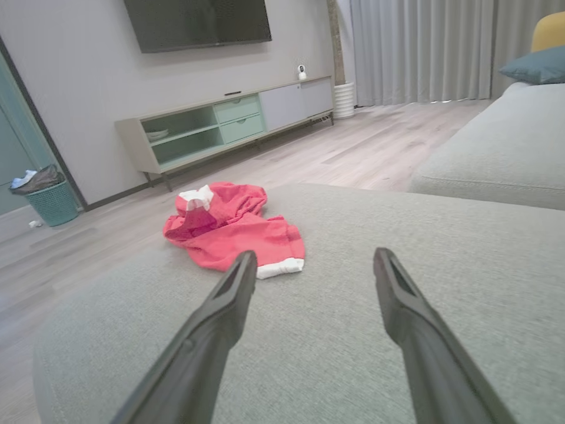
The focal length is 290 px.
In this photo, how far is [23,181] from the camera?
1.823 m

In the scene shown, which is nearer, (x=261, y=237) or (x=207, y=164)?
(x=261, y=237)

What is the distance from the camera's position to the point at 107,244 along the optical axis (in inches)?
59.70

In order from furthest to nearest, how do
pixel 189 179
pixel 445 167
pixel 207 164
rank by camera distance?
pixel 207 164 > pixel 189 179 > pixel 445 167

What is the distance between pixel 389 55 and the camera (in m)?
3.512

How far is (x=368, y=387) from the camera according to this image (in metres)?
0.168

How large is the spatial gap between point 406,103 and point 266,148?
204.1 centimetres

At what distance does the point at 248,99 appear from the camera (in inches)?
95.06

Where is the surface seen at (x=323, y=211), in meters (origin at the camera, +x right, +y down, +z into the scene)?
(0.060, 0.000, 0.419)

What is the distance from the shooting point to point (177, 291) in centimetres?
32.9

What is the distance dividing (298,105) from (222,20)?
0.881 metres

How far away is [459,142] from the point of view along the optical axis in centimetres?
64.3

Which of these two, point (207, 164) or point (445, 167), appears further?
point (207, 164)

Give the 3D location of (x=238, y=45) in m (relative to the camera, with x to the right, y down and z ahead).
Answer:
(-0.373, -1.442, 2.664)

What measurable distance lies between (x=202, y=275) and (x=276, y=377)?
0.176 metres

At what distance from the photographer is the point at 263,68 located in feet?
9.512

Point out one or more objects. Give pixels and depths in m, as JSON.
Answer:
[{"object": "bin", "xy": [48, 196], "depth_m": 1.857}, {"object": "low cabinet", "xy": [228, 123], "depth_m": 2.334}, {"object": "garment", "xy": [231, 229], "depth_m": 0.374}]

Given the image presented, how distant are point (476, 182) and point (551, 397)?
45.4 cm
